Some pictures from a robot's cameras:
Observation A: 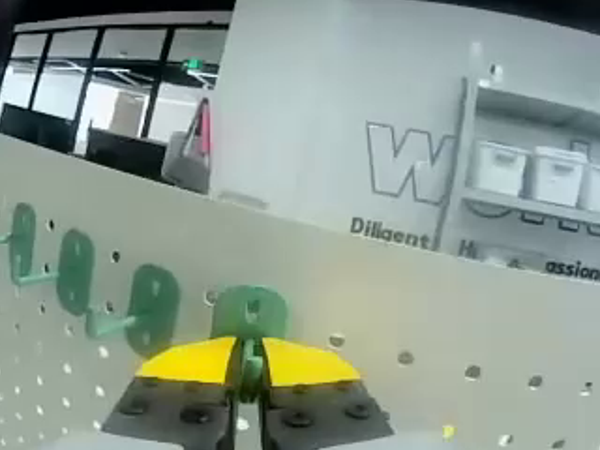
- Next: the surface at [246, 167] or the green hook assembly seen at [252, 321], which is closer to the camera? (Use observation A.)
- the green hook assembly seen at [252, 321]
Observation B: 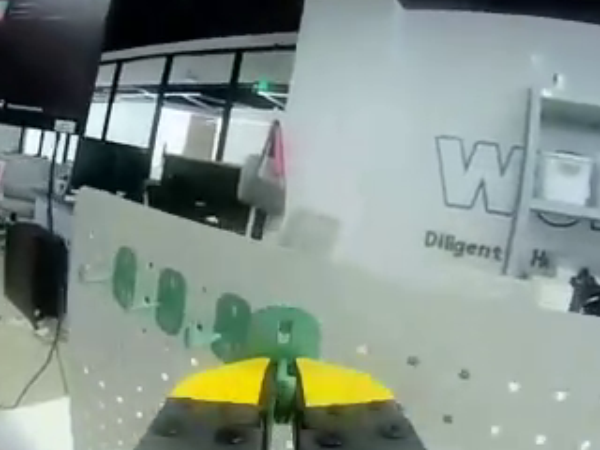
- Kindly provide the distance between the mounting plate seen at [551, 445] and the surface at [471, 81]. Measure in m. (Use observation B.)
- 2.69 meters
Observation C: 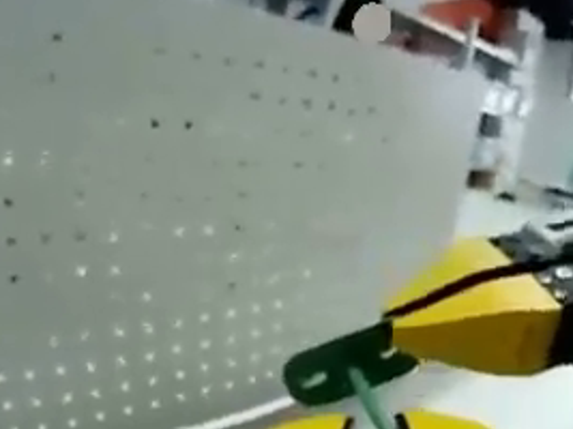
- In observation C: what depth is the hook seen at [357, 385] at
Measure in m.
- 0.13 meters
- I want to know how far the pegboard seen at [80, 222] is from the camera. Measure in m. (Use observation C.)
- 0.29 meters
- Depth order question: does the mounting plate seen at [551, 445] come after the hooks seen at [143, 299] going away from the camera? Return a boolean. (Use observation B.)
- false
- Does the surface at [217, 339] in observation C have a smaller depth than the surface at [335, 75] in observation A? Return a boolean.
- true
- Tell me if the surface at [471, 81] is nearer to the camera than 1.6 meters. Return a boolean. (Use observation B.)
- false
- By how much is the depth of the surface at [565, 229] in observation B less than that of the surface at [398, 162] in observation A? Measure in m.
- 0.50 meters
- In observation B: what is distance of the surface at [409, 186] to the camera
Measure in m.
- 2.61 meters
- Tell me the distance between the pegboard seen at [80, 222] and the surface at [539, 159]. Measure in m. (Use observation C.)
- 5.34 meters
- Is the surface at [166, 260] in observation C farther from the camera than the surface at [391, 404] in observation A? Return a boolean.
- true
